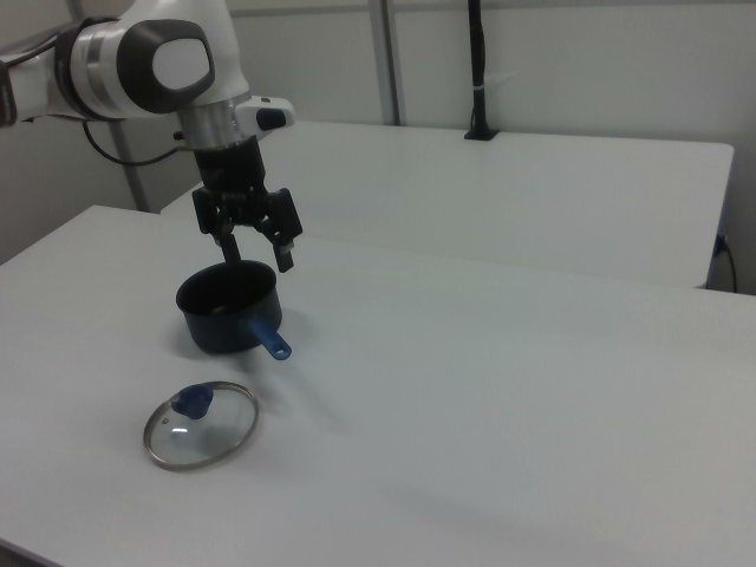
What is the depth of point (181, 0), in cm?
73.0
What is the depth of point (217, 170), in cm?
82.1
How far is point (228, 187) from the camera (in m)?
0.829
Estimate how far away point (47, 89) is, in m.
0.733
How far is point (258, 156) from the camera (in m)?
0.844
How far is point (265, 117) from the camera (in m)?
0.809
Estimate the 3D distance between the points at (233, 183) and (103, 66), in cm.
19.3
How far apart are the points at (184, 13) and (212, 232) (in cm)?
28.6
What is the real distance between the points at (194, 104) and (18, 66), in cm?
17.6
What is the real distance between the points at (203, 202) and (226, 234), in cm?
5.0
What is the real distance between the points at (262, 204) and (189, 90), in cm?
16.9
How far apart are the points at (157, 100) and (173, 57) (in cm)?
4.5
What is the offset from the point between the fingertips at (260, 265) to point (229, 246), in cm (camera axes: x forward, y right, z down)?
1.2, -4.2, -2.5
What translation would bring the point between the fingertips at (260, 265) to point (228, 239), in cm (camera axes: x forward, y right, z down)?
0.9, -4.3, -3.4
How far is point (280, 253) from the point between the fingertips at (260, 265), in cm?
5.6
